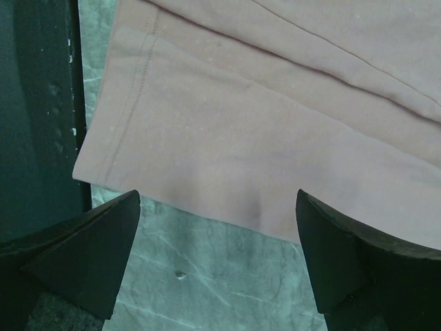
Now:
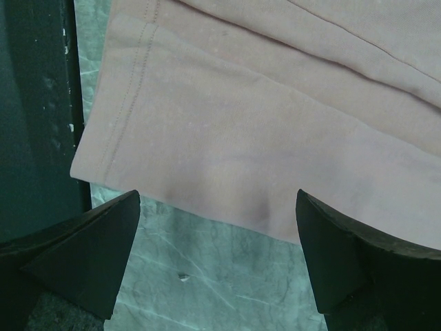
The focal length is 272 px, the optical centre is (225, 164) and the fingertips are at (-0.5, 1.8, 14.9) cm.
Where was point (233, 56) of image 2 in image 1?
[227, 64]
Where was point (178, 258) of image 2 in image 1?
[175, 256]
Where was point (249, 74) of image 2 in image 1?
[241, 81]
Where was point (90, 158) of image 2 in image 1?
[92, 160]
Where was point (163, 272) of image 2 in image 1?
[161, 271]
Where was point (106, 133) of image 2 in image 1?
[107, 136]
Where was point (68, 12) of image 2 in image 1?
[73, 24]
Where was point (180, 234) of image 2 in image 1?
[177, 233]
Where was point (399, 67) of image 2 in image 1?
[377, 75]
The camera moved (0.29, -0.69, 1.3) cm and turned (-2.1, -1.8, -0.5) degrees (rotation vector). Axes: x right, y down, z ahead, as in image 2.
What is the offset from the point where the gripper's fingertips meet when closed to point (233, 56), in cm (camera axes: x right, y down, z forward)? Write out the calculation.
Same point in image 1: (227, 64)
Lens distortion: small
Without the rotation = (227, 64) rotated by (2.1, 1.8, 0.5) degrees = (237, 52)
Disparity in x = 237 − 233 = 4 px, too small to triangulate
Depth ≈ 18.5 cm
Right of the camera = (x − centre x) × depth ÷ focal length = (233 − 225) × 18.5 ÷ 272 = 0.5 cm
Down from the camera = (y − centre y) × depth ÷ focal length = (56 − 164) × 18.5 ÷ 272 = -7.3 cm
Offset = (right, down, depth) − fingertips = (0.5, -7.3, 18.5) − (-0.5, 1.8, 14.9) = (1.0, -9.1, 3.6) cm
Would the fingertips close on that exact spot? no
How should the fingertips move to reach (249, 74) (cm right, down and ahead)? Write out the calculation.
Same point in image 1: (241, 81)
Lens distortion: small
Without the rotation = (241, 81) rotated by (2.1, 1.8, 0.5) degrees = (251, 70)
Disparity in y = 70 − 74 = -4 px, too small to triangulate
Depth ≈ 18.8 cm
Right of the camera = (x − centre x) × depth ÷ focal length = (249 − 225) × 18.8 ÷ 272 = 1.7 cm
Down from the camera = (y − centre y) × depth ÷ focal length = (74 − 164) × 18.8 ÷ 272 = -6.2 cm
Offset = (right, down, depth) − fingertips = (1.7, -6.2, 18.8) − (-0.5, 1.8, 14.9) = (2.2, -8.0, 3.9) cm
Would the fingertips close on that exact spot? no
